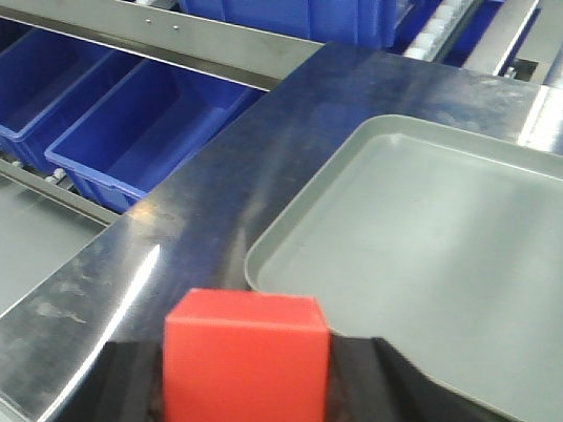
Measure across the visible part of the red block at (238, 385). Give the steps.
Physical size ~ 3.2 cm
Endpoints: (164, 380), (325, 391)
Size in the image = sqrt((325 - 164)**2 + (391 - 380)**2) = 161 px
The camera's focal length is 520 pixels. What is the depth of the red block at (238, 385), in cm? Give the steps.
Depth = focal length * physical size / size in the image = 520 * 3.2 / 161 = 10.3 cm
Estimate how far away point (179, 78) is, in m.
1.38
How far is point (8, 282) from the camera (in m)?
1.33
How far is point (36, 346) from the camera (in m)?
0.35
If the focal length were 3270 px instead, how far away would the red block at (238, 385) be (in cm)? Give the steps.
Depth = focal length * physical size / size in the image = 3270 * 3.2 / 161 = 65.0 cm
